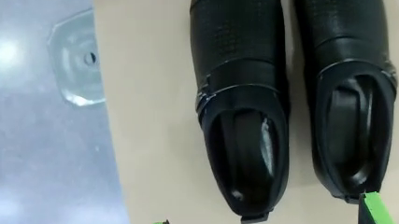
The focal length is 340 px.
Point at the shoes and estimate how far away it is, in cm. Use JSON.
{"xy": [242, 58], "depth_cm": 26.2}
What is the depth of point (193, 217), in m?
0.406
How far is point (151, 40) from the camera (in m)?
0.348
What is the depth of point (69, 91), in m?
0.944
